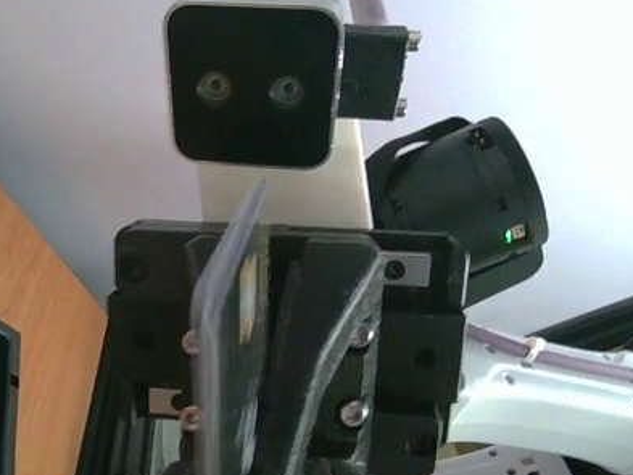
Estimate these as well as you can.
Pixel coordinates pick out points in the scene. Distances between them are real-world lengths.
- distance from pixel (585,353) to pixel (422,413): 23.7 cm
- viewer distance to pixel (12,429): 31.1 cm
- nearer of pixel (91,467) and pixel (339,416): Pixel (339,416)
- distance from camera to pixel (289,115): 16.2 cm
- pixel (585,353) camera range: 38.0 cm
